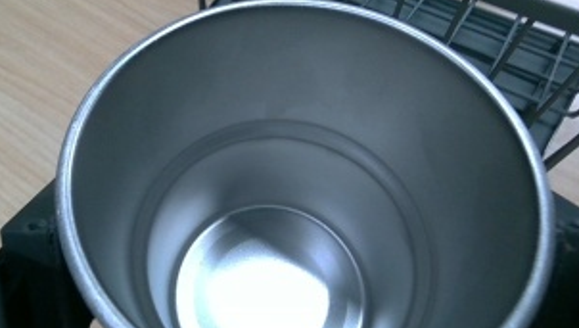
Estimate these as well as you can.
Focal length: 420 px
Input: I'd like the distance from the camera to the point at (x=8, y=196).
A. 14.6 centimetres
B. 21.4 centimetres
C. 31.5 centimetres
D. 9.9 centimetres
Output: B.
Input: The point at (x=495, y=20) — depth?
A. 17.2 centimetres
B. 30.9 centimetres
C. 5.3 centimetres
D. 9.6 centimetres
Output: B.
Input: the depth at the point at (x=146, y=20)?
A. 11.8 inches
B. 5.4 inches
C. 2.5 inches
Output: A.
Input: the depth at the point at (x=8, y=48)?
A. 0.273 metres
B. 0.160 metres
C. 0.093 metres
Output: A.
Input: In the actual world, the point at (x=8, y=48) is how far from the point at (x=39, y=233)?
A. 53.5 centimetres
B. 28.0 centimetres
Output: B.
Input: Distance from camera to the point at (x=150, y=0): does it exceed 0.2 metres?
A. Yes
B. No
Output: A.
